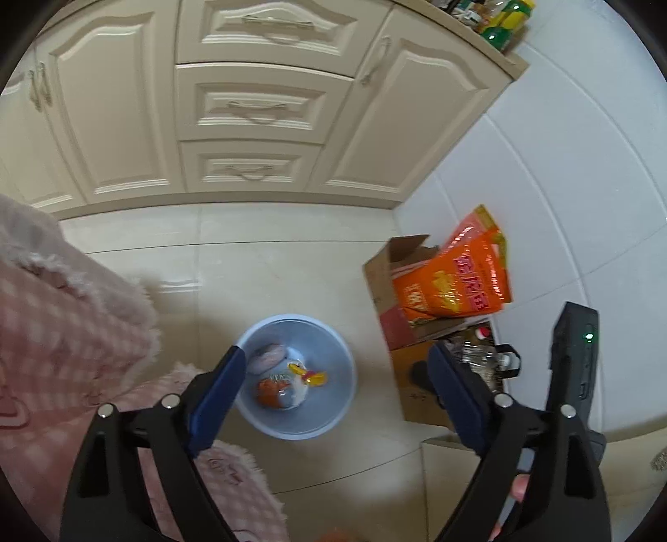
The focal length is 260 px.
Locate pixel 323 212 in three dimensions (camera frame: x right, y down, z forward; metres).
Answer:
(-0.046, -0.257, 0.960)

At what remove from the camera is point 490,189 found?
619mm

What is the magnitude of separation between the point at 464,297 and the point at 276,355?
0.540 metres

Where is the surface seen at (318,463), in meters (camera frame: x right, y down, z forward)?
(-0.052, 0.550, 0.623)

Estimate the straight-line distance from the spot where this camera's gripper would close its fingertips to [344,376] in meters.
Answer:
0.435

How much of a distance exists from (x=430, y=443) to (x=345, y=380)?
19.98 inches

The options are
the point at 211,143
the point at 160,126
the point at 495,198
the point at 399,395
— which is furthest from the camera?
the point at 399,395

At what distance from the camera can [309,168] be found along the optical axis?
74.3 cm

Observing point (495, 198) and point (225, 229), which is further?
point (225, 229)

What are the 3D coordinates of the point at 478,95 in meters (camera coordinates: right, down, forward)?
(0.403, -0.519, 0.501)

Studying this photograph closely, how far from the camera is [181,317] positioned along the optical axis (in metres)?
0.648

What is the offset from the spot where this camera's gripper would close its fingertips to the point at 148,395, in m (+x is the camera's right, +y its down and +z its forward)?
(-0.160, 0.065, 0.029)

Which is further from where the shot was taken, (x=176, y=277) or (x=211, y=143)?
(x=176, y=277)

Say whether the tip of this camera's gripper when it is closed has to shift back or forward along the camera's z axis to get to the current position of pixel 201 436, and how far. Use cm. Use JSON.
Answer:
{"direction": "back", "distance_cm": 6.1}

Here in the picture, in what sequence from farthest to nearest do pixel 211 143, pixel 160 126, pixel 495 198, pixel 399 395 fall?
pixel 399 395 → pixel 495 198 → pixel 211 143 → pixel 160 126

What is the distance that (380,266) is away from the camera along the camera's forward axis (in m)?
0.775

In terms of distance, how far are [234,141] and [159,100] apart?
0.246 m

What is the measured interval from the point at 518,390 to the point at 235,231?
102.5 centimetres

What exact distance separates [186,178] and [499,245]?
928mm

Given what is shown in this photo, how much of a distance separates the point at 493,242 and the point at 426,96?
0.432 metres

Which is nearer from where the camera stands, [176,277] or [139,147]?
[139,147]

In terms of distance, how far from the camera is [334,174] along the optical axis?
792mm

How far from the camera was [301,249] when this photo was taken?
86.9cm

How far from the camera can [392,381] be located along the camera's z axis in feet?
2.650

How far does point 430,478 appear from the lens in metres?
0.684

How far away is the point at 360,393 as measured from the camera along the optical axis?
755mm

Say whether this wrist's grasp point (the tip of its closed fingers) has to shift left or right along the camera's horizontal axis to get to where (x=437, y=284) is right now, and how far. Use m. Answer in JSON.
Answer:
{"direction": "right", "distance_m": 0.291}
